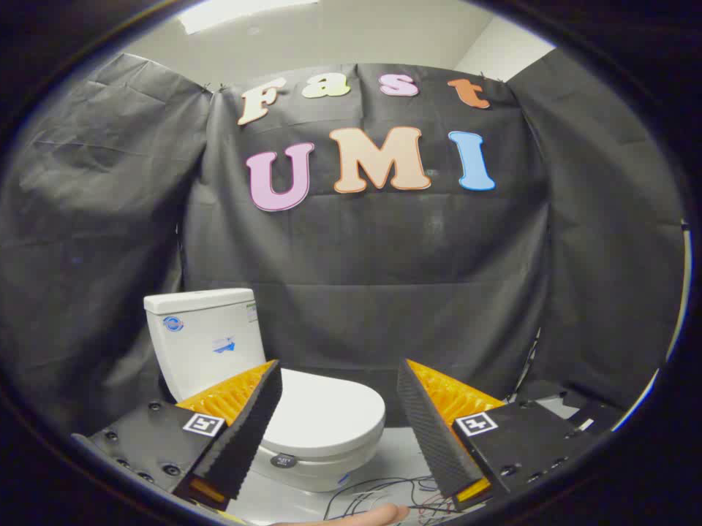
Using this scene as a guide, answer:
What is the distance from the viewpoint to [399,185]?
0.793m

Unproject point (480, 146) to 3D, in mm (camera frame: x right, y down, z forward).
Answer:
(526, -549, 759)

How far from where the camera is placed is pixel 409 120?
0.781m

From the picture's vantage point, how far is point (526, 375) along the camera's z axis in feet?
2.485

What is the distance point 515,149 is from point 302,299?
116.6 cm

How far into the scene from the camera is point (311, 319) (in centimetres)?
85.8

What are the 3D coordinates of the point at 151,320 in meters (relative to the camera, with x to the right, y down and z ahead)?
(-0.486, 0.153, 0.414)

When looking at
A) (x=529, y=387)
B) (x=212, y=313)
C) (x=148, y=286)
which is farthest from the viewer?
(x=529, y=387)

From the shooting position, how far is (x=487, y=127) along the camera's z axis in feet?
2.464

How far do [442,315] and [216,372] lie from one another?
77.1 centimetres

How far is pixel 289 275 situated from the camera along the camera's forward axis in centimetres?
87.4

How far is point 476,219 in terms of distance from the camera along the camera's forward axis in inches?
30.90

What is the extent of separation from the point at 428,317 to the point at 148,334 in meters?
1.022

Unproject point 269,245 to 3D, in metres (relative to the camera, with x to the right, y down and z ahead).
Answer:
(-0.313, -0.081, 0.884)

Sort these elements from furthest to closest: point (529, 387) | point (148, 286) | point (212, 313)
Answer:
point (529, 387)
point (148, 286)
point (212, 313)

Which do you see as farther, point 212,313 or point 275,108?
point 275,108

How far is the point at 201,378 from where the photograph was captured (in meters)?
0.465

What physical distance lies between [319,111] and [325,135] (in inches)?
6.57

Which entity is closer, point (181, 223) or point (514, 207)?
point (514, 207)

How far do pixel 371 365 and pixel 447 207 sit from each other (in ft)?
2.391

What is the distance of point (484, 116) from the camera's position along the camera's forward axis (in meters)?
0.749

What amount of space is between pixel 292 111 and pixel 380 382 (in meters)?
1.354
